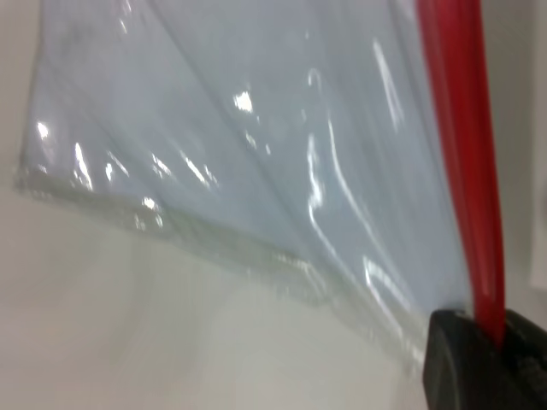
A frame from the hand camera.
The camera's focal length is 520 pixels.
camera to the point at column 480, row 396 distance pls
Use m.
0.088 m
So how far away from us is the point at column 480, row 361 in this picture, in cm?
10.0 cm
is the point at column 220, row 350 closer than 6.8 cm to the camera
no
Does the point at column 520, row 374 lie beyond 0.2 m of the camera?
no
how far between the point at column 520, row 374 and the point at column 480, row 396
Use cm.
3.3 cm
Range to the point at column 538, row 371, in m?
0.107 m
